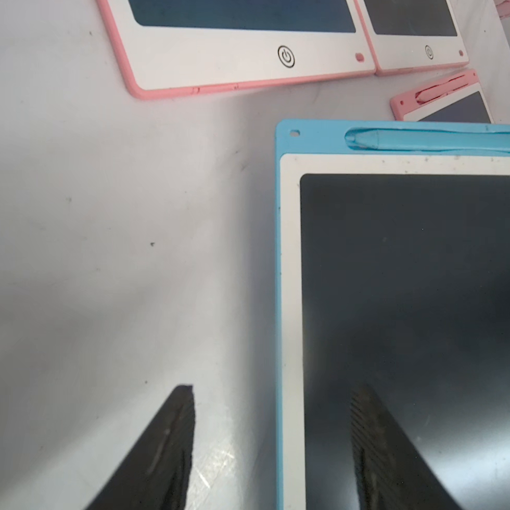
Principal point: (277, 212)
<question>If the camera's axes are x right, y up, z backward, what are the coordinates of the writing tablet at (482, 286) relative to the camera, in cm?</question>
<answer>9.1, -3.2, -15.4</answer>
